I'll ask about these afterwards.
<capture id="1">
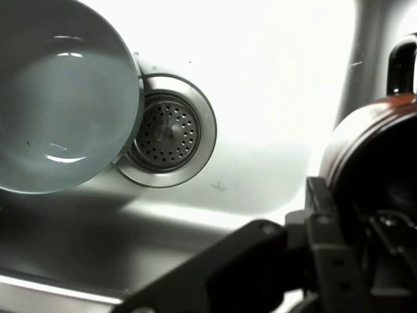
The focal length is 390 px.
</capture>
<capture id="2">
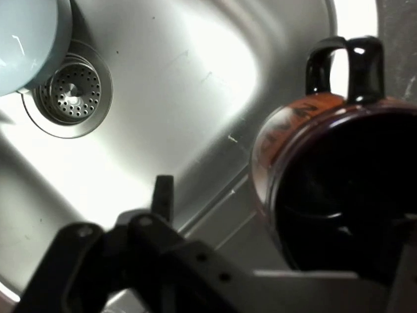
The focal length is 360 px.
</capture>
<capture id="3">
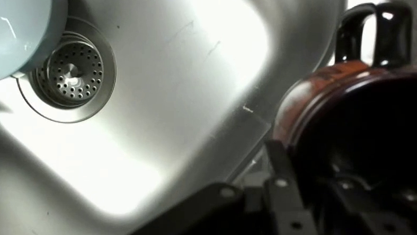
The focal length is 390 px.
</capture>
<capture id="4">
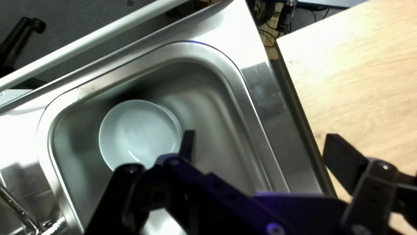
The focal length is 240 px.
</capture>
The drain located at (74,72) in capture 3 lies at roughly 0.427 m from the camera.
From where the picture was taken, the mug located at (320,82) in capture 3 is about 0.170 m away.
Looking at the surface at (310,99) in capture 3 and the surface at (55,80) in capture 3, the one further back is the surface at (55,80) in capture 3.
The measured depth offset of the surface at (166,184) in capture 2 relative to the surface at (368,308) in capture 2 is 0.060 m.
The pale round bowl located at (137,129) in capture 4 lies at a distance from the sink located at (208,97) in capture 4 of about 0.181 m.
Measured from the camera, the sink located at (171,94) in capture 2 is 0.401 m away.
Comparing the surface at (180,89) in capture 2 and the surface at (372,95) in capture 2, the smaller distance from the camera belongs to the surface at (372,95) in capture 2.
